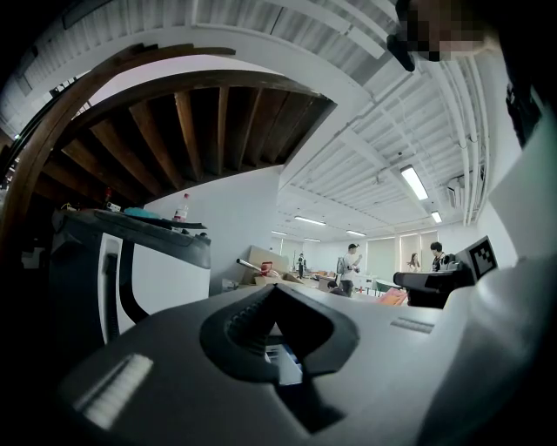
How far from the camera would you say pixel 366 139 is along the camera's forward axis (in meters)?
1.515

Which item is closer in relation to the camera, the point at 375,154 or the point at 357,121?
the point at 357,121

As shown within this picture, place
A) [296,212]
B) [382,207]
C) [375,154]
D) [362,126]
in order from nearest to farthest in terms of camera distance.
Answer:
1. [362,126]
2. [375,154]
3. [382,207]
4. [296,212]

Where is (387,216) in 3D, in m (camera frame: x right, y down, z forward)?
(4.005, -0.199, 3.859)

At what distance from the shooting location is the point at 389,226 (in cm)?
442.0

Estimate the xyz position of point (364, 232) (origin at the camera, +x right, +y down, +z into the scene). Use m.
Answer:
(3.820, 0.436, 5.026)

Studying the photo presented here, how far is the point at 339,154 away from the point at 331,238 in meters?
3.823

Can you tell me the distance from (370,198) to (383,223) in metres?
2.299

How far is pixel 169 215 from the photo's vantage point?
1.432m

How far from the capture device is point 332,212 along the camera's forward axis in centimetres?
421.4

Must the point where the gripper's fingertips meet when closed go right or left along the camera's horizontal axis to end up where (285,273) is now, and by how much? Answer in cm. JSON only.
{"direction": "right", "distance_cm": 13.7}

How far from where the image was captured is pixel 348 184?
2.710 m

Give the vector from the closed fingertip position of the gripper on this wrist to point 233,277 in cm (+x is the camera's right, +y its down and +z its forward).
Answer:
(-57.4, 70.0, 155.6)

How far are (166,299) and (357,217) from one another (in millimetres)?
5104

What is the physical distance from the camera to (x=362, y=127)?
1360 mm

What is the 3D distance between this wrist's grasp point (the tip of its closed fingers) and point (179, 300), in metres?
0.430

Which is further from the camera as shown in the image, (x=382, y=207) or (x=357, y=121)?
(x=382, y=207)

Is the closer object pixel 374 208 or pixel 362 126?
pixel 362 126

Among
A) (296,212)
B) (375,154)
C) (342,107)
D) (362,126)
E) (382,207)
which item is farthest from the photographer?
(296,212)

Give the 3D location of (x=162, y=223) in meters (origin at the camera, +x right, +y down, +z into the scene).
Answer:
(-0.432, 0.005, 0.412)

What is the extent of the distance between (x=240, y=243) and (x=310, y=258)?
3.937 meters

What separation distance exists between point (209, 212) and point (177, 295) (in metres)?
1.468

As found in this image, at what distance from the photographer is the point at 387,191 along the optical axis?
2549 millimetres

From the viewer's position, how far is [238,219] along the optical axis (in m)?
1.796

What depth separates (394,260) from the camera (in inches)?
166.55

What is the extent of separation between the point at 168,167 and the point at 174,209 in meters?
0.616

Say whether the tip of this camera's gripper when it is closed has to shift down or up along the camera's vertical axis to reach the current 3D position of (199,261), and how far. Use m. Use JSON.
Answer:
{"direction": "down", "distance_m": 0.089}
